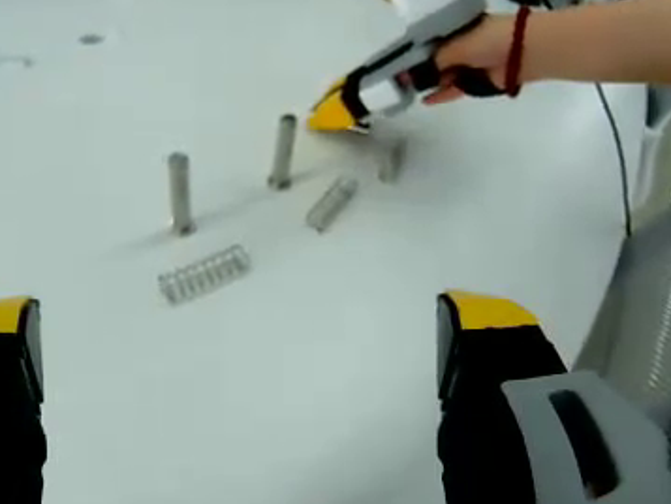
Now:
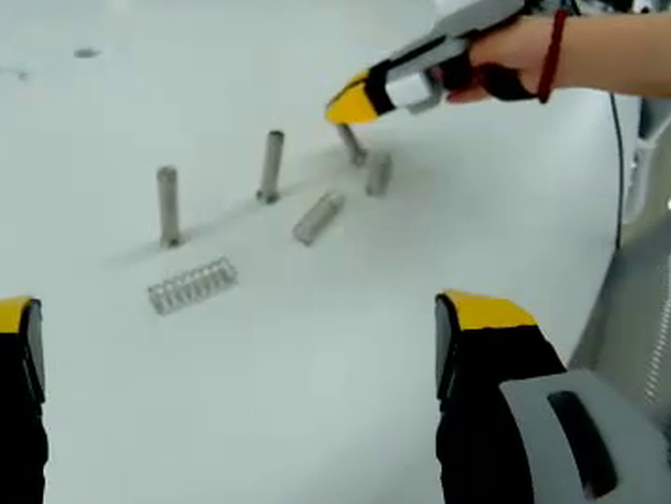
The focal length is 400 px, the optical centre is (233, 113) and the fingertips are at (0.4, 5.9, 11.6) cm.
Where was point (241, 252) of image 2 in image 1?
[254, 240]
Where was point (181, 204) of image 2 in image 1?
[192, 190]
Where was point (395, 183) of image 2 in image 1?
[408, 169]
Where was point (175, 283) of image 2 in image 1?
[187, 271]
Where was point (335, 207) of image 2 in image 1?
[348, 194]
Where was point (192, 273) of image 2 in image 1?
[204, 262]
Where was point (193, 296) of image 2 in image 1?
[205, 285]
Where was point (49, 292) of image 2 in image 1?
[50, 289]
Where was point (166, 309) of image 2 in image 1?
[177, 298]
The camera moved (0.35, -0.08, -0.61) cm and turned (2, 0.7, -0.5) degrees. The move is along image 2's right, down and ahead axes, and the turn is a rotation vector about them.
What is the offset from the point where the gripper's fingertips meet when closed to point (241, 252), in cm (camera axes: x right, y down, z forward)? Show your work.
Match in image 1: (254, 240)
Lens distortion: small
Corrected for the turn = (254, 240) rotated by (-2, -0.7, 0.5) degrees = (248, 256)
Shift in x = 248 − 241 = 7 px, too small to triangulate
Depth by eye ≈ 24.9 cm
Right of the camera ≈ 0.5 cm
Down from the camera ≈ 9.1 cm
From the fingertips = (right, down, depth) − fingertips = (0.5, 9.1, 24.9) − (0.4, 5.9, 11.6) = (0.1, 3.2, 13.3) cm
Between the fingers? no
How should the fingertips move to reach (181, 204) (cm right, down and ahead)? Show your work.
Match in image 1: (192, 190)
Lens distortion: small
Corrected for the turn = (192, 190) rotated by (-2, -0.7, 0.5) degrees = (186, 204)
Shift in x = 186 − 181 = 5 px, too small to triangulate
Depth by eye ≈ 28.6 cm
Right of the camera = (x − centre x) × depth / focal length = (181 − 233) × 28.6 / 400 = -3.7 cm
Down from the camera = (y − centre y) × depth / focal length = (204 − 113) × 28.6 / 400 = 6.5 cm
From the fingertips = (right, down, depth) − fingertips = (-3.7, 6.5, 28.6) − (0.4, 5.9, 11.6) = (-4.1, 0.6, 17.0) cm
Between the fingers? no
